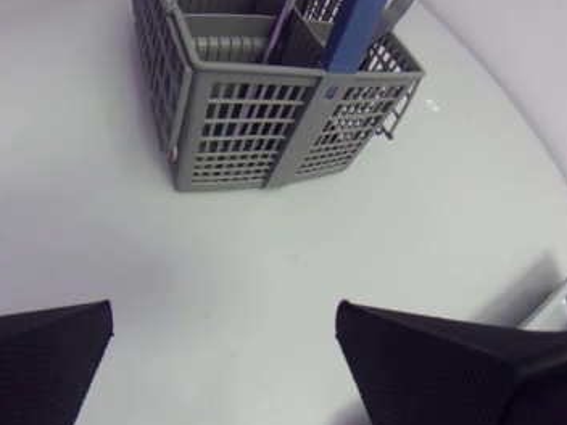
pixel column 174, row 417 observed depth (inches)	7.0
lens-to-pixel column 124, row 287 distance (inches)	8.1
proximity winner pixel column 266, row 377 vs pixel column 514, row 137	pixel column 266, row 377
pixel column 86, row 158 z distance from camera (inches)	9.3
